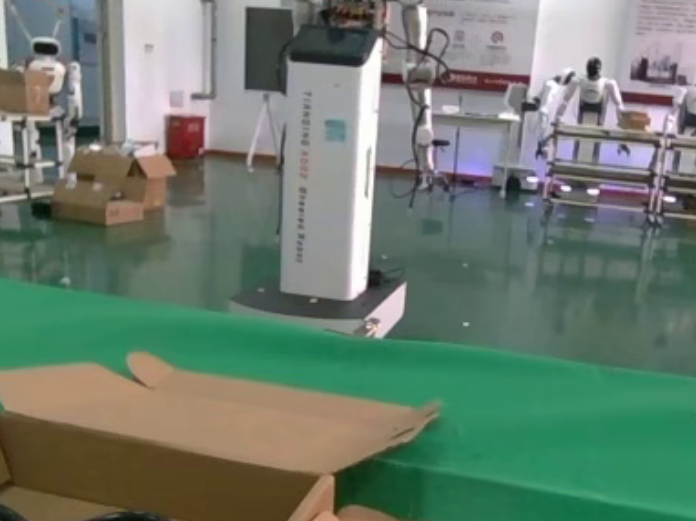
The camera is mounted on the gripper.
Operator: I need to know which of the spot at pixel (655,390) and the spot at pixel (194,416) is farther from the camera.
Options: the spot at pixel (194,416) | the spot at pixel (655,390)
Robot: the spot at pixel (655,390)
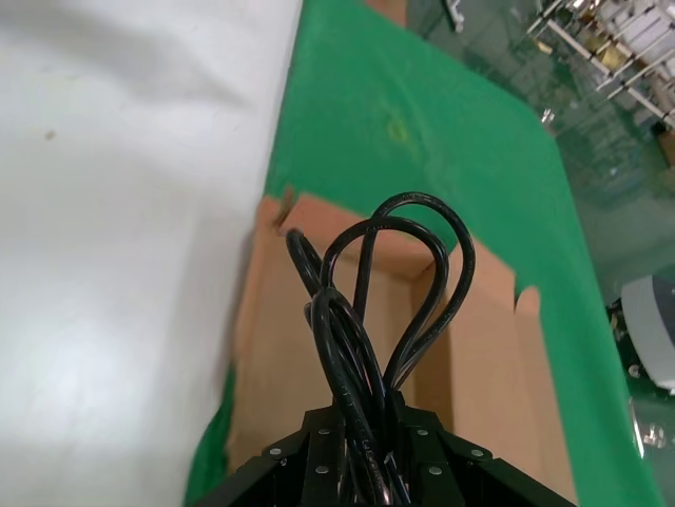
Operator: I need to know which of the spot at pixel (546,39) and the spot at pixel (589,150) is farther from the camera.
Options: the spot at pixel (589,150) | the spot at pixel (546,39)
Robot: the spot at pixel (546,39)
